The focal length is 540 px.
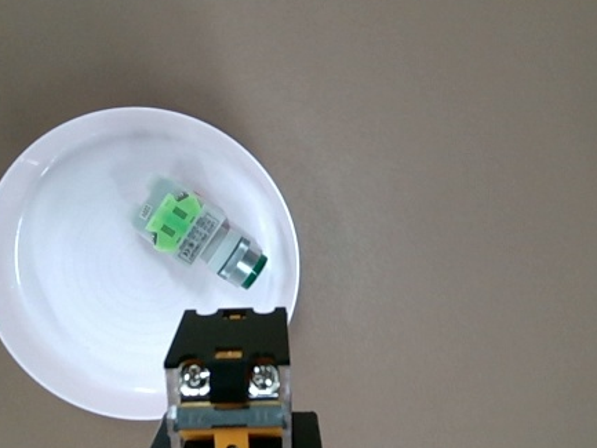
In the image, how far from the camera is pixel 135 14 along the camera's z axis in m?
0.307

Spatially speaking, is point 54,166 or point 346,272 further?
point 346,272

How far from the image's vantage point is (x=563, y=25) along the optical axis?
33.2 centimetres

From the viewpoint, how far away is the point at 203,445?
0.119 m

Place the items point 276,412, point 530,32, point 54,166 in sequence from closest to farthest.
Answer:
1. point 276,412
2. point 54,166
3. point 530,32

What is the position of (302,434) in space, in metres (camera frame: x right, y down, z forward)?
(0.001, 0.056, 0.139)

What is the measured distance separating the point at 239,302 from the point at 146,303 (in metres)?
0.057

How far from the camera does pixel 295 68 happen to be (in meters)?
0.319

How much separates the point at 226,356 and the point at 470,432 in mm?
288

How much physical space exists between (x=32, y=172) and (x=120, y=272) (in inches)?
3.00

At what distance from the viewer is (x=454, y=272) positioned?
341 mm

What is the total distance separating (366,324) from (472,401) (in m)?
0.090

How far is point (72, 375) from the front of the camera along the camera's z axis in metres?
0.314

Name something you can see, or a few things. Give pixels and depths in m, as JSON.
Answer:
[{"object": "plate", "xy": [50, 313], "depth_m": 0.316}, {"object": "switch", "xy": [230, 399], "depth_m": 0.116}]

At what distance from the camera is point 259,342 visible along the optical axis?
0.127 meters

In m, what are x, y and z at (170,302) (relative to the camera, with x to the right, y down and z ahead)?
(-0.079, 0.048, 0.323)

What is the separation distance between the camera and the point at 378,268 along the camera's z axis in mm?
336

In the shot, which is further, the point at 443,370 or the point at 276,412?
the point at 443,370
